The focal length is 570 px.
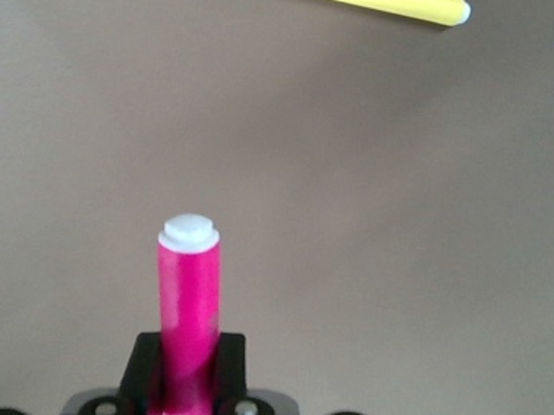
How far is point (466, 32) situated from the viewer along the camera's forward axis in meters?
0.332

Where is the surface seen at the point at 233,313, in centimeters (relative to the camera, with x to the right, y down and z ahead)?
(-2.9, 6.9, 37.8)

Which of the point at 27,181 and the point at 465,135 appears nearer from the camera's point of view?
the point at 27,181

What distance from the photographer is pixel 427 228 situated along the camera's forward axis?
0.381 metres

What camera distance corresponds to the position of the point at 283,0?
0.303m

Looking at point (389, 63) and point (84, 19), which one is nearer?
point (84, 19)

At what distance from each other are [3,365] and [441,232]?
298 millimetres

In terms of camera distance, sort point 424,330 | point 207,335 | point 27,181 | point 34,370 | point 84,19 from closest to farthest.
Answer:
point 207,335, point 84,19, point 27,181, point 34,370, point 424,330

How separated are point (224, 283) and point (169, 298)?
23.2cm

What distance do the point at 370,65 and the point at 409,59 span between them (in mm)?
24

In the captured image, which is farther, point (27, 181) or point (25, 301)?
point (25, 301)

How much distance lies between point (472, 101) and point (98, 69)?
0.222 meters

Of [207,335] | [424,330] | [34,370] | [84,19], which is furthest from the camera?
[424,330]

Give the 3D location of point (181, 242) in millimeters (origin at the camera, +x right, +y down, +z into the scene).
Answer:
(-22, 8, 131)

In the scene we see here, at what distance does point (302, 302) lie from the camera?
38.6cm

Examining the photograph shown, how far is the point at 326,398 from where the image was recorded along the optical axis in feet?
1.390

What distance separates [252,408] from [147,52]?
0.227 meters

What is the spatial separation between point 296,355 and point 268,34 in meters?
0.219

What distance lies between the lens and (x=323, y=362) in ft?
1.345

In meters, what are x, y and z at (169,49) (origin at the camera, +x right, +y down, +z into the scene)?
(-0.059, -0.087, 0.301)

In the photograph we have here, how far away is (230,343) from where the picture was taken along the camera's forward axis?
154 mm

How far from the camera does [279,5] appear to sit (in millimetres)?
304

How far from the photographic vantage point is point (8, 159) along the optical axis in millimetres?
307
